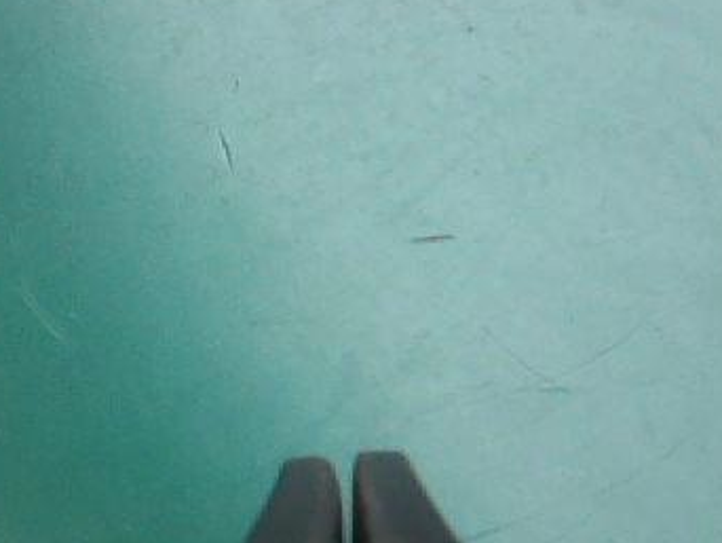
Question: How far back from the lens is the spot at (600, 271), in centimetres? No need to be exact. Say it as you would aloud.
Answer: Twenty-two centimetres

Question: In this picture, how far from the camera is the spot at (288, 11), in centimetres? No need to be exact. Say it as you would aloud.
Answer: Twenty-three centimetres

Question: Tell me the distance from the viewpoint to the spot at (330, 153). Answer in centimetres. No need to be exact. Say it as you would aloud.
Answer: Twenty-two centimetres

